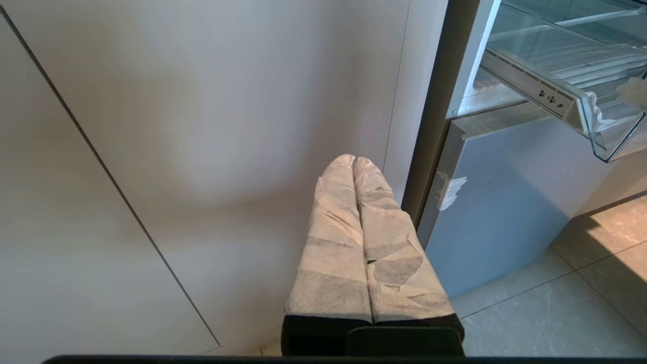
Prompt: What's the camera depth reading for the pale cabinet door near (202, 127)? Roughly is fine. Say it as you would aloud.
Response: Four hundred fifty-nine millimetres.

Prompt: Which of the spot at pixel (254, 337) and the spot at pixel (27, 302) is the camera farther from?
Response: The spot at pixel (254, 337).

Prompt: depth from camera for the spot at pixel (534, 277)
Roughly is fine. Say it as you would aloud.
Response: One thousand two hundred fifty-eight millimetres.

